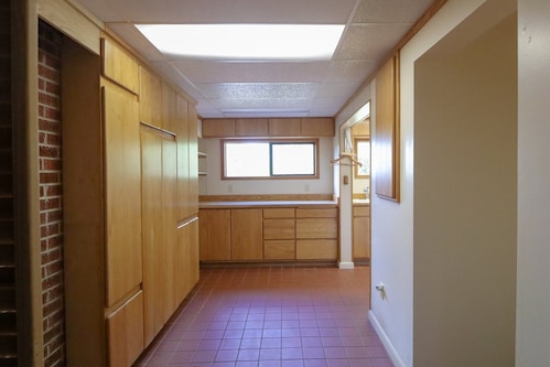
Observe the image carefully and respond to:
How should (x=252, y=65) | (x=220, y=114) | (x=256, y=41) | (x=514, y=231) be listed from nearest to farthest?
(x=514, y=231) → (x=256, y=41) → (x=252, y=65) → (x=220, y=114)

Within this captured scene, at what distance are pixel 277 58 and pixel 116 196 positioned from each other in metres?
1.39

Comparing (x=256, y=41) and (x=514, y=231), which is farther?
(x=256, y=41)

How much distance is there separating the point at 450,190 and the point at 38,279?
1850 millimetres

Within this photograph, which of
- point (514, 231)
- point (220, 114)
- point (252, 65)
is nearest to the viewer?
point (514, 231)

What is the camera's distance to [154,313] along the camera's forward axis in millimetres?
2637

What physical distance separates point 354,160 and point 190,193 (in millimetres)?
2242

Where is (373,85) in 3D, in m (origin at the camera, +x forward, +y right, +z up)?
(2.74, 0.81, 0.81)

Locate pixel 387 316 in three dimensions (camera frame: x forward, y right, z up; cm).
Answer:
(247, 83, -98)

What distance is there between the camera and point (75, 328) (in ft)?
6.28

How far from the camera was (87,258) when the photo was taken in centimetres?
189

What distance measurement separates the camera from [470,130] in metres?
1.84

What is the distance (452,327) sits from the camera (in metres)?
1.91

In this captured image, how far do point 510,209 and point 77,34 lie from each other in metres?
2.44

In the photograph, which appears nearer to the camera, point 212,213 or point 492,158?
point 492,158

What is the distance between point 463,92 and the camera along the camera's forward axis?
6.02ft

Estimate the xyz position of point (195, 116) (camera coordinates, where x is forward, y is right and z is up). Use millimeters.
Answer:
(3812, -861, 740)

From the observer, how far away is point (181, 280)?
3287mm

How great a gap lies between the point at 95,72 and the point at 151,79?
2.34 ft

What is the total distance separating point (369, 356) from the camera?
2.40 m

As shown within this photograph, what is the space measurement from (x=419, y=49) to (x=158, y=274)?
2379 mm

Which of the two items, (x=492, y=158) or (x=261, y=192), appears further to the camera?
(x=261, y=192)

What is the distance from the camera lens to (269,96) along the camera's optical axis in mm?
3588
